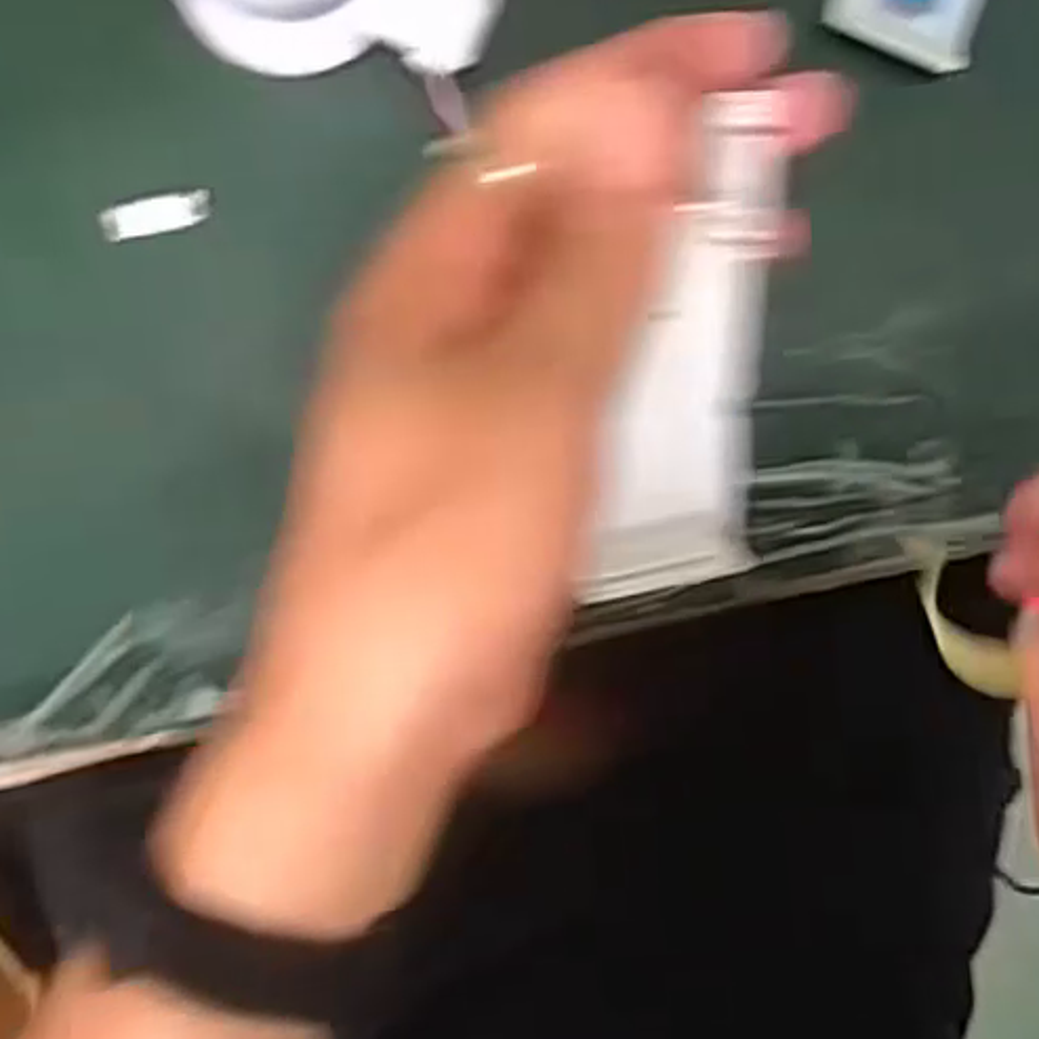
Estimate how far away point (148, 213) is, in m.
0.335
